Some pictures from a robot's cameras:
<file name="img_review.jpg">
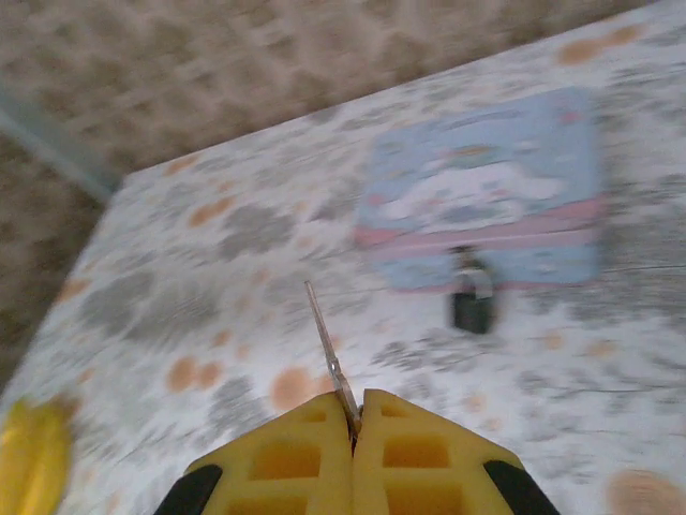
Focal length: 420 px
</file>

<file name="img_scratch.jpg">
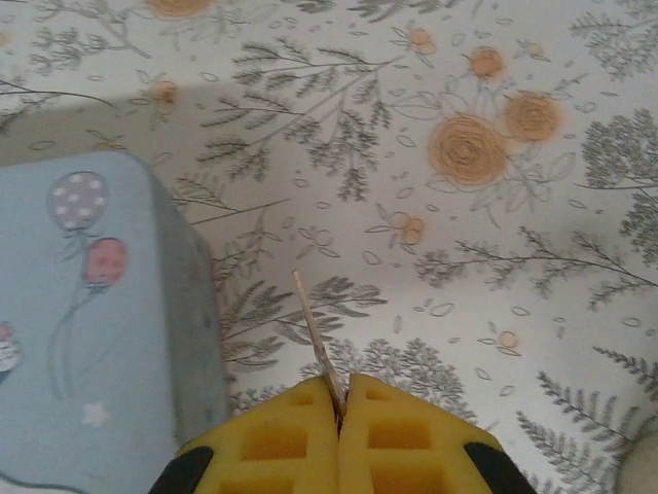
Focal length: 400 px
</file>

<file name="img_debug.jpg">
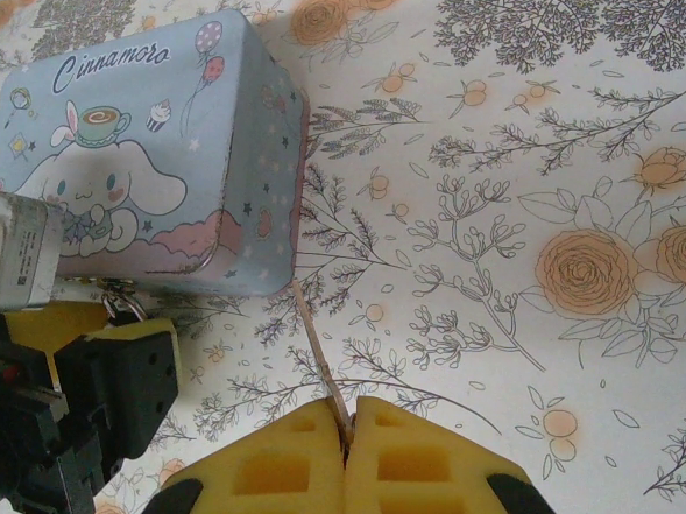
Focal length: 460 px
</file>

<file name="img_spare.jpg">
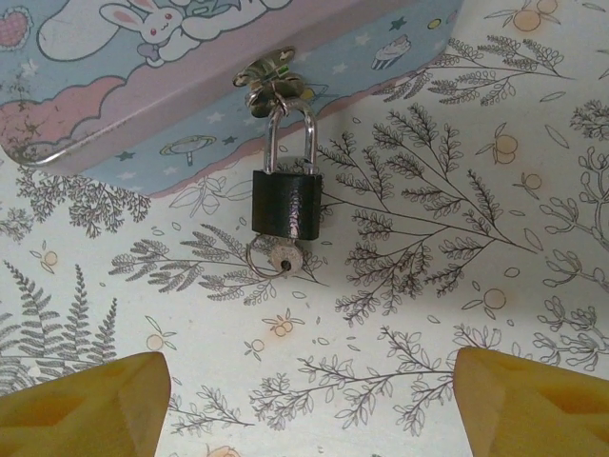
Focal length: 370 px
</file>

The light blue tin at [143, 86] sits 113mm from the camera.
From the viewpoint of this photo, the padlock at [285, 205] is 159mm away.
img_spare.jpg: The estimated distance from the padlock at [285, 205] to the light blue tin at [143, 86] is 70mm.
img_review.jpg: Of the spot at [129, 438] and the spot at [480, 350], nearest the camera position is the spot at [480, 350].
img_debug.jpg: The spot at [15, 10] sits 431mm from the camera.
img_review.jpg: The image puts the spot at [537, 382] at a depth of 283mm.
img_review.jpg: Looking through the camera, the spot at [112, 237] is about 695mm away.
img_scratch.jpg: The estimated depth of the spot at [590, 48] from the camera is 223mm.
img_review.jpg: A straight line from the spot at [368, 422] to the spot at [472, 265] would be 245mm long.
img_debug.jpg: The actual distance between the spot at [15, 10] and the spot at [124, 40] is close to 327mm.
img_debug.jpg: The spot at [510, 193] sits 220mm from the camera.
